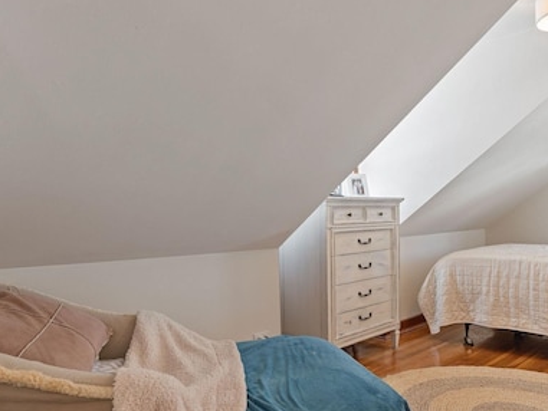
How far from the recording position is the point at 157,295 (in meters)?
2.29

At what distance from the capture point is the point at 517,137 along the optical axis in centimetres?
298

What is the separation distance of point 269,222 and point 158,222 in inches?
25.8

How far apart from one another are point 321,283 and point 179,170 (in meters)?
1.33

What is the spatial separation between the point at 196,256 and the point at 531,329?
90.3 inches

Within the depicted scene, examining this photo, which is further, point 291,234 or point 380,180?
point 380,180

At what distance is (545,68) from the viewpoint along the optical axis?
2702 mm

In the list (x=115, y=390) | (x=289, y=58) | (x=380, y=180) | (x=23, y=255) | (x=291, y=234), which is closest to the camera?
(x=115, y=390)

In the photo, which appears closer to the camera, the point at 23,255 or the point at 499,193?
the point at 23,255

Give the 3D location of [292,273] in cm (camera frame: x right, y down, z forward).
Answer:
(13, 46, 293)

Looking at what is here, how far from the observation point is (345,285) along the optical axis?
2731 mm

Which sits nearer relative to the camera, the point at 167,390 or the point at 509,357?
the point at 167,390

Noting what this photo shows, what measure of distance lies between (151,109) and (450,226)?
3609mm

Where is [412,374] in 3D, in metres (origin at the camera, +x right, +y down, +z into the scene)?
(0.84, 1.03, 2.59)

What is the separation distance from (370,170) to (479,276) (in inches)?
45.9

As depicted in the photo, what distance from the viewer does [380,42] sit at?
64.2 inches

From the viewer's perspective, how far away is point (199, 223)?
2.16 m

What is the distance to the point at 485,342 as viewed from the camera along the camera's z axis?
129 inches

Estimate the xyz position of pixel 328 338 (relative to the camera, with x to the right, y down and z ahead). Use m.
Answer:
(0.34, 0.81, 2.63)

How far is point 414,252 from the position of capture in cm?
395

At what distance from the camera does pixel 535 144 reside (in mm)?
3285

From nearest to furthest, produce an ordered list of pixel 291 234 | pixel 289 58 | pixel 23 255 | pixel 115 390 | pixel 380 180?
pixel 115 390
pixel 289 58
pixel 23 255
pixel 291 234
pixel 380 180

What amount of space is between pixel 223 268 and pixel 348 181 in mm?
1348
